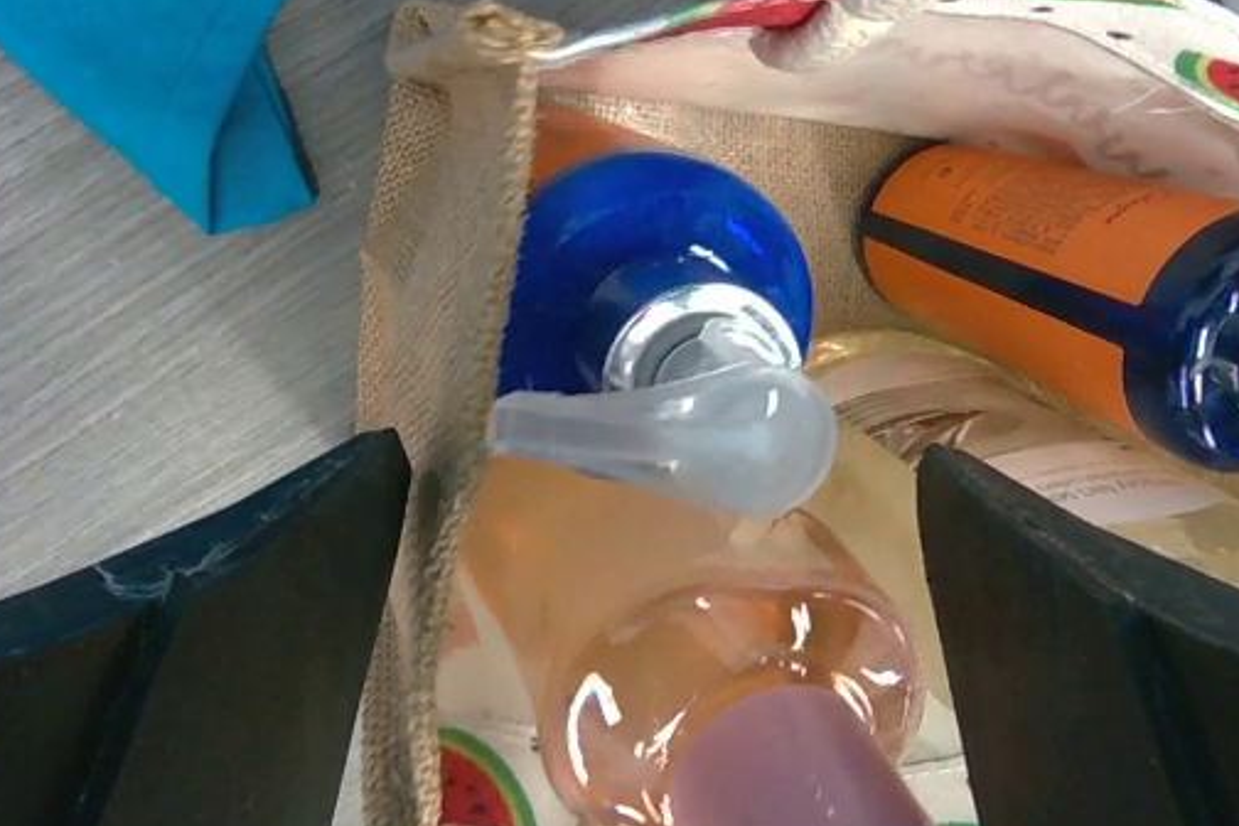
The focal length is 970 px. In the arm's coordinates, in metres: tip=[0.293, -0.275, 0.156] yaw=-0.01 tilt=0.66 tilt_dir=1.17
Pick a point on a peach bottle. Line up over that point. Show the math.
Peach bottle: at (699, 664)
Going straight down, the gripper lands at: (525, 271)
Offset right in the picture ~ -0.001 m
Offset up in the picture ~ -0.023 m
Picture right, in the arm's axes = (cos(yaw), sin(yaw)) = (cos(-0.01), sin(-0.01)) = (1.000, -0.010)
Picture up, in the arm's axes = (-sin(yaw), cos(yaw)) = (0.010, 1.000)
Move = offset right * picture right + offset up * picture up = -0.001 * (1.000, -0.010) + (-0.023) * (0.010, 1.000) = (-0.001, -0.023) m
Target = tip + move = (0.293, -0.275) + (-0.001, -0.023) = (0.292, -0.298) m
Length of the move = sqrt((-0.001)**2 + (-0.023)**2) = 0.023 m
Lined up already (within 0.02 m)? 0.023 >= 0.02, so no
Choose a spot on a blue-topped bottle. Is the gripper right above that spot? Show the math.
Blue-topped bottle: at (628, 256)
Going straight down, the gripper lands at: (525, 271)
Offset right in the picture ~ -0.004 m
Offset up in the picture ~ 0.031 m
Picture right, in the arm's axes = (cos(yaw), sin(yaw)) = (cos(-0.01), sin(-0.01)) = (1.000, -0.010)
Picture up, in the arm's axes = (-sin(yaw), cos(yaw)) = (0.010, 1.000)
Move = offset right * picture right + offset up * picture up = -0.004 * (1.000, -0.010) + 0.031 * (0.010, 1.000) = (-0.004, 0.031) m
Target = tip + move = (0.293, -0.275) + (-0.004, 0.031) = (0.289, -0.244) m
Length of the move = sqrt((-0.004)**2 + 0.031**2) = 0.031 m
Lined up (within 0.02 m)? 0.031 >= 0.02, so no
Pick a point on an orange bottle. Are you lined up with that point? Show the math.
Orange bottle: at (1043, 256)
Going straight down, the gripper lands at: (525, 271)
Offset right in the picture ~ 0.107 m
Offset up in the picture ~ 0.016 m
Picture right, in the arm's axes = (cos(yaw), sin(yaw)) = (cos(-0.01), sin(-0.01)) = (1.000, -0.010)
Picture up, in the arm's axes = (-sin(yaw), cos(yaw)) = (0.010, 1.000)
Move = offset right * picture right + offset up * picture up = 0.107 * (1.000, -0.010) + 0.016 * (0.010, 1.000) = (0.107, 0.015) m
Target = tip + move = (0.293, -0.275) + (0.107, 0.015) = (0.400, -0.260) m
Length of the move = sqrt(0.107**2 + 0.015**2) = 0.108 m
Lined up (within 0.02 m)? 0.108 >= 0.02, so no
